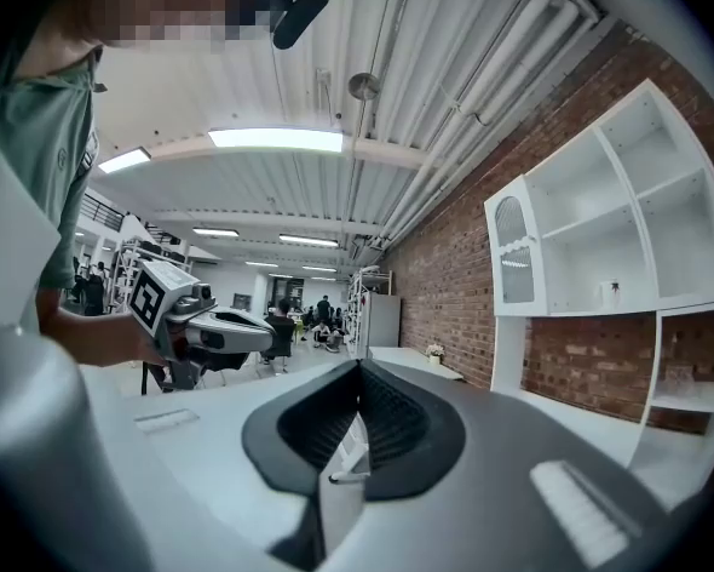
Question: Give me the depth of the surface at <422, 335>.
A: 2.2 m B: 0.6 m C: 1.0 m D: 1.4 m
Answer: A

Question: What's the distance between the surface at <390, 269> and the surface at <422, 335>?
A: 3.7 m B: 1.8 m
Answer: B

Question: What's the camera's distance to the surface at <344, 289>?
A: 3.3 m B: 2.0 m C: 8.7 m D: 5.4 m
Answer: D

Question: Along the viewing direction, how far away is the surface at <260, 194>?
A: 7.8 m B: 3.7 m C: 2.5 m D: 5.4 m
Answer: C

Question: The surface at <295, 215> — depth?
A: 6.6 m B: 1.6 m C: 3.2 m D: 0.8 m
Answer: C

Question: What depth does the camera see the surface at <316, 164> at?
A: 6.9 m B: 1.9 m C: 3.6 m
Answer: B

